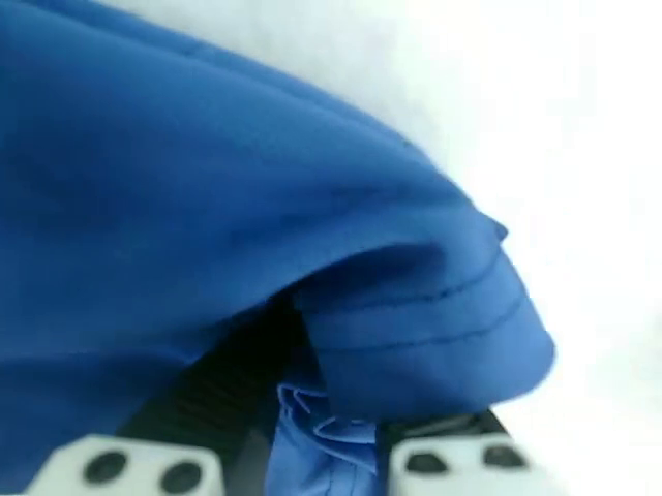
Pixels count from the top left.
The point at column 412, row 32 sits 8cm from the camera.
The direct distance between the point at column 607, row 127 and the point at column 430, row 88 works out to 3cm.
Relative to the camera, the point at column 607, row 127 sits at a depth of 8cm.
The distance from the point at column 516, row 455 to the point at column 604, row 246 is 5cm.
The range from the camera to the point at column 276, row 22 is 8cm.
